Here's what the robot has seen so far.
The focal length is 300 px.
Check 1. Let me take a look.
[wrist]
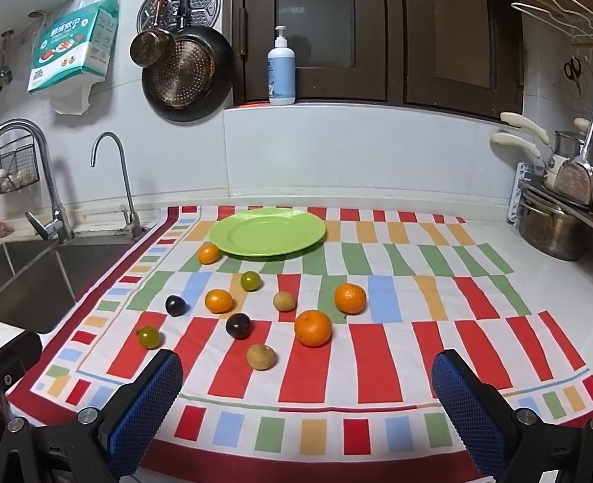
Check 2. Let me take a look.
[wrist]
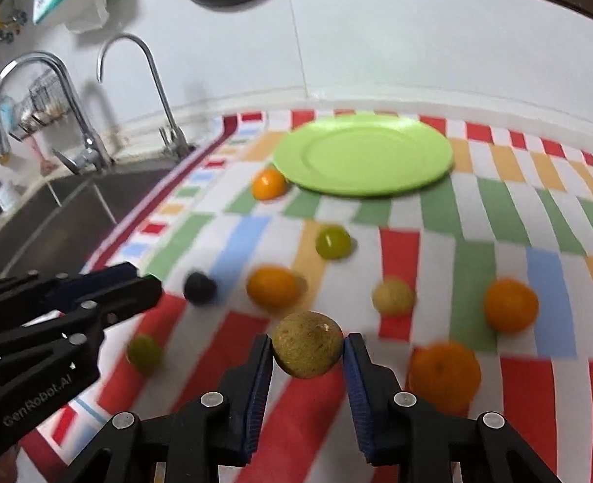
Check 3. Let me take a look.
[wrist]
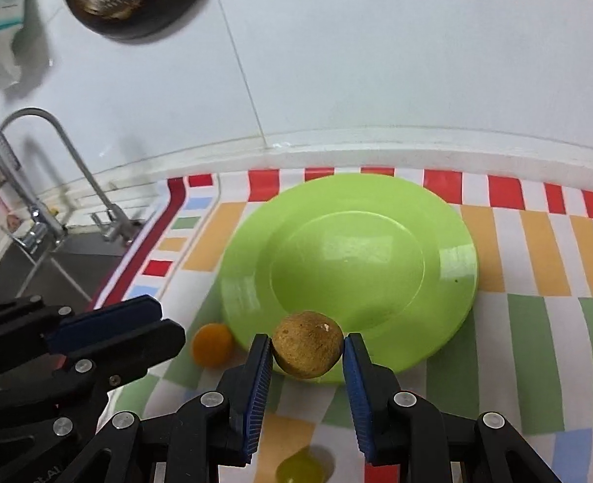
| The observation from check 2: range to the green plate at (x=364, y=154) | 360 mm |
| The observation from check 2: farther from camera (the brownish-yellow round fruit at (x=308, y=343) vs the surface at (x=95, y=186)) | The surface at (x=95, y=186) |
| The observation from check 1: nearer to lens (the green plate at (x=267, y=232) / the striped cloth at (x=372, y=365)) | The striped cloth |
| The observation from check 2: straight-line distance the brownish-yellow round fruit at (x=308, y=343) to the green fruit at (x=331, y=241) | 130 mm |
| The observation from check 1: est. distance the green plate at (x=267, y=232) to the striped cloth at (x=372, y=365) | 362 mm |
